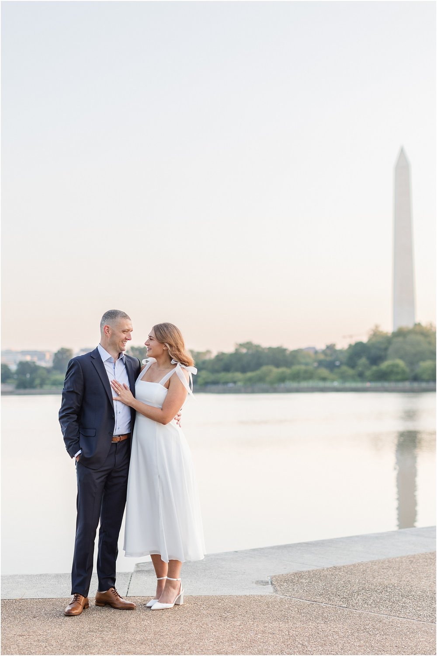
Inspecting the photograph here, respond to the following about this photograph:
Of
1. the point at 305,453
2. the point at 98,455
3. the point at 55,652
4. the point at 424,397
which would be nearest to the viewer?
the point at 55,652

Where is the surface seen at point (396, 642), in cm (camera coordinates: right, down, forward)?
(125, 221, 500)

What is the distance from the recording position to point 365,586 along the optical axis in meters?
6.50

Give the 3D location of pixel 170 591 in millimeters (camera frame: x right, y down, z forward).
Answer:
(-376, 2072, 5602)

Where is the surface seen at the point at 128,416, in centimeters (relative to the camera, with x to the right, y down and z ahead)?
(-73, 71, 574)

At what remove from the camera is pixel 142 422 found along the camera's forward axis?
18.7 feet

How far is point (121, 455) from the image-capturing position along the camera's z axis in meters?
5.68

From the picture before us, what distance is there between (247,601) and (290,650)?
113cm

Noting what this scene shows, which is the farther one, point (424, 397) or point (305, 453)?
point (424, 397)

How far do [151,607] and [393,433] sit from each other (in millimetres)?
25923

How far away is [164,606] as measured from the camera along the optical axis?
555 cm

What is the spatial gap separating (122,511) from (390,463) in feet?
52.5

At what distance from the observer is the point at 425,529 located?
918cm

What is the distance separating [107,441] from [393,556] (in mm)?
3871

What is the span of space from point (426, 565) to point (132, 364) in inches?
149

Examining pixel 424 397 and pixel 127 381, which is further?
pixel 424 397

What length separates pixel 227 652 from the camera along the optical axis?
4652 millimetres

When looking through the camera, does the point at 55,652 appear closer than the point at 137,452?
Yes

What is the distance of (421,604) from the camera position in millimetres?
6023

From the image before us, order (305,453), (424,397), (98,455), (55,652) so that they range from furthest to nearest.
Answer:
(424,397)
(305,453)
(98,455)
(55,652)

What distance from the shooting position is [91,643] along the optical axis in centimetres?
478

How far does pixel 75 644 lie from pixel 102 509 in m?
1.21

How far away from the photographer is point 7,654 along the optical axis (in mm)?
4648
